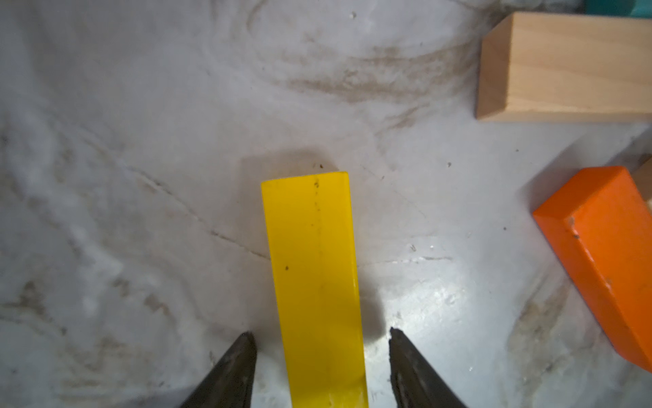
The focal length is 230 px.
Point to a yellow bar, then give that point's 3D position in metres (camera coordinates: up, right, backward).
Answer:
[312,264], at (-0.016, -0.003, -0.075)

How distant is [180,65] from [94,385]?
0.123 m

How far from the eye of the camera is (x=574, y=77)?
81 millimetres

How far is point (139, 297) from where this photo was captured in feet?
0.295

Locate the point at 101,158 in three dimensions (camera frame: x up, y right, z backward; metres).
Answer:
(0.018, -0.080, -0.083)

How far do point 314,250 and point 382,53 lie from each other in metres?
0.074

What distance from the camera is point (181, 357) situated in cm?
9.4

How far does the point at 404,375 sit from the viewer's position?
0.246ft

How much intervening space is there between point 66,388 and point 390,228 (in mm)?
144

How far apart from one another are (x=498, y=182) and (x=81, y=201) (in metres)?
0.165

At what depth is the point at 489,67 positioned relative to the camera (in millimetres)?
86

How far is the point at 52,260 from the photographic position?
8.5 cm

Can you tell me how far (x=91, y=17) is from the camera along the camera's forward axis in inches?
3.04

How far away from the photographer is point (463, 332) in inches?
4.16

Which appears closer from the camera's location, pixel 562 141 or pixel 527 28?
pixel 527 28

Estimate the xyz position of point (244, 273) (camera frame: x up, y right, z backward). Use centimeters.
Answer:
(-2.3, -3.1, -9.3)

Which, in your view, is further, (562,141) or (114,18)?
(562,141)
